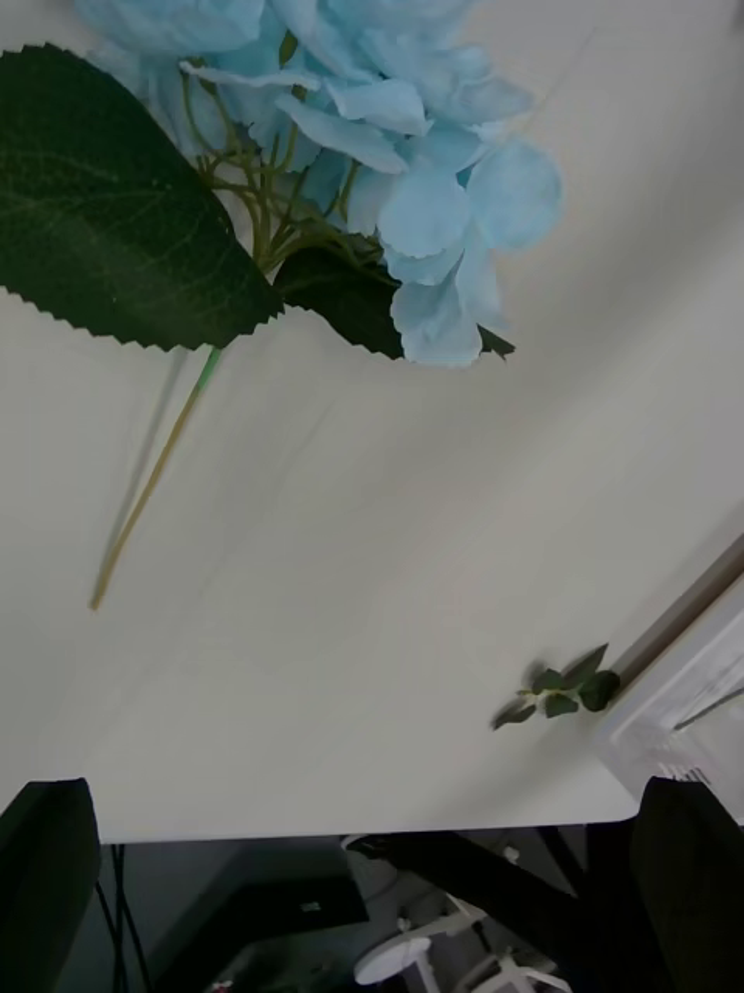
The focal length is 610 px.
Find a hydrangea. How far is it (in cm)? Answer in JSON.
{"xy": [437, 171], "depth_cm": 16.7}
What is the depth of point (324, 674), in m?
0.404
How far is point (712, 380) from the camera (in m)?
0.390
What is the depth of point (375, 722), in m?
0.464
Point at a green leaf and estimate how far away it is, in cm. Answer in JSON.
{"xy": [597, 691], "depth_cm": 58.0}
